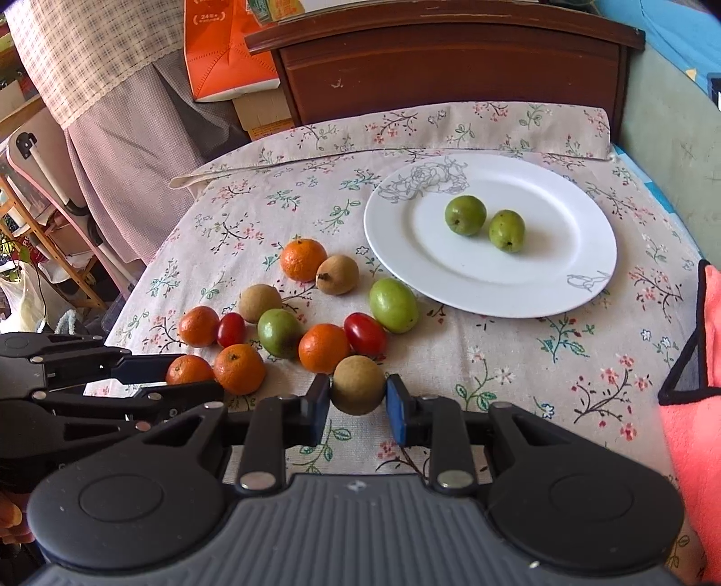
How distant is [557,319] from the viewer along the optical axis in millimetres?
188

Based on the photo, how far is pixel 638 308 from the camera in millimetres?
176

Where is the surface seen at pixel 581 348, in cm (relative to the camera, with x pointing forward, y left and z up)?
(17.1, -13.8, -2.8)

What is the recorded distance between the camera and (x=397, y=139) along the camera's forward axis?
0.356 meters

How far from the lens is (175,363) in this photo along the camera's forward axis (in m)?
0.184

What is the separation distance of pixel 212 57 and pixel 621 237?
597mm

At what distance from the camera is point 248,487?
2.13 inches

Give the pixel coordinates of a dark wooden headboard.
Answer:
(451, 64)

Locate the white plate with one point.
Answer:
(451, 280)

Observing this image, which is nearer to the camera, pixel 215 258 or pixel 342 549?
pixel 342 549

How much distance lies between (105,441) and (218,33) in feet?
1.922

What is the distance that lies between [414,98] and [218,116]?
356 millimetres

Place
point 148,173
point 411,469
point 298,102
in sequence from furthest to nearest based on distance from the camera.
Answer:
point 148,173 > point 298,102 > point 411,469

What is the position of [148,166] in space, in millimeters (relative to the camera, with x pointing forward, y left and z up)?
(487, 377, 249)

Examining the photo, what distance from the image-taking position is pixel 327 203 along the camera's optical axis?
30.7 centimetres

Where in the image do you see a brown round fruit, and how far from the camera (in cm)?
(357, 382), 13.6 cm

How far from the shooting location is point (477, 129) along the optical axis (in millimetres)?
329

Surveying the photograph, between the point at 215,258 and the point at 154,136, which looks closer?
the point at 215,258

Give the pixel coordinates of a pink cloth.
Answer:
[690, 406]

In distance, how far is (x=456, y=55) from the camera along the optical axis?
11.57 inches

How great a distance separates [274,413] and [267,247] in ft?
0.732
